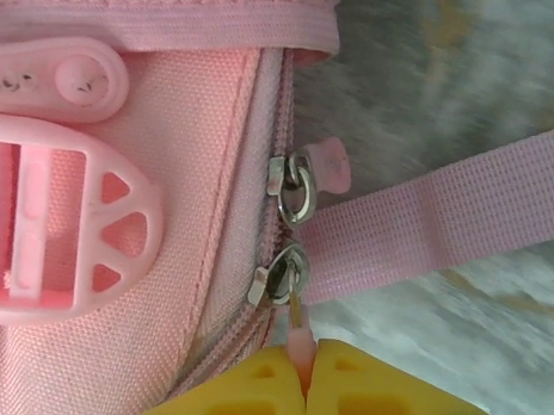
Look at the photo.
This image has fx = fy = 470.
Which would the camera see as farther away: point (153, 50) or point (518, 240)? Point (518, 240)
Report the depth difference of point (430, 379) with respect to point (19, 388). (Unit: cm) 5.2 cm
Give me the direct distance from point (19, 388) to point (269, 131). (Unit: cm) 6.3 cm
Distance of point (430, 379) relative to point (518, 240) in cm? 4.9 cm
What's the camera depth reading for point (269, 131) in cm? 8.3 cm
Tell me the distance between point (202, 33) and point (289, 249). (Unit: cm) 4.3 cm
